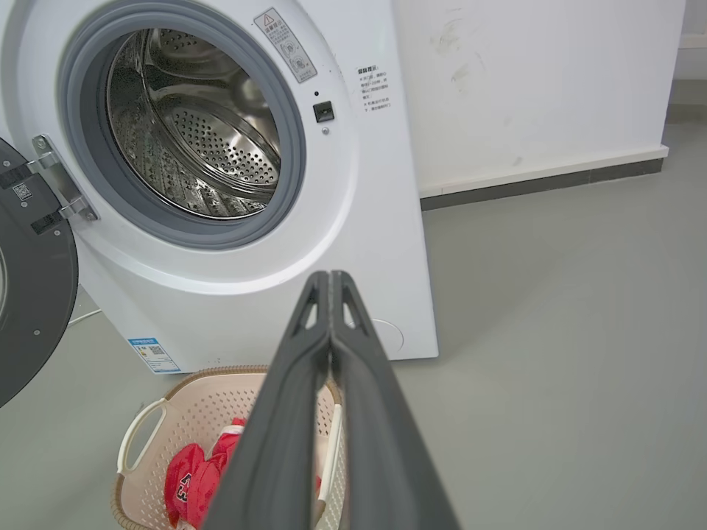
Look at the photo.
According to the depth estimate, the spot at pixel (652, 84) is 925 mm from the camera.
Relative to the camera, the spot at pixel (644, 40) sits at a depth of 869 mm.
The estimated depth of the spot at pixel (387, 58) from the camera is 382 mm.
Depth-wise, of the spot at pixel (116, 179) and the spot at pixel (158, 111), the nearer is the spot at pixel (116, 179).
